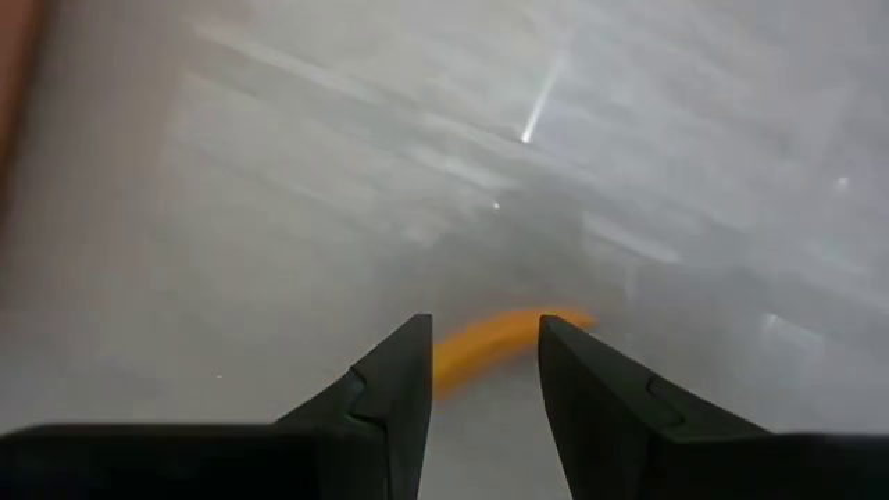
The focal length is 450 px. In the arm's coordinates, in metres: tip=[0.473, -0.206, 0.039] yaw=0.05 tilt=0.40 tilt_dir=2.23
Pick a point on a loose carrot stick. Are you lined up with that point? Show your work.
Loose carrot stick: pixel (485, 345)
Where the gripper would land: (504, 307)
Gap right in the picture ≈ -0.006 m
Gap up in the picture ≈ -0.012 m
Picture right, in the arm's axes = (cos(yaw), sin(yaw)) = (cos(0.05), sin(0.05)) = (0.999, 0.050)
Picture up, in the arm's axes = (-sin(yaw), cos(yaw)) = (-0.050, 0.999)
Move = gap right · picture right + gap up · picture up = -0.006 · (0.999, 0.050) + (-0.012) · (-0.050, 0.999) = (-0.005, -0.012) m
New position = tip + move = (0.473, -0.206) + (-0.005, -0.012) = (0.468, -0.218) m
Distance to move = √((-0.005)² + (-0.012)²) = 0.013 m
Lined up (within 0.02 m)? 0.013 < 0.02, so yes
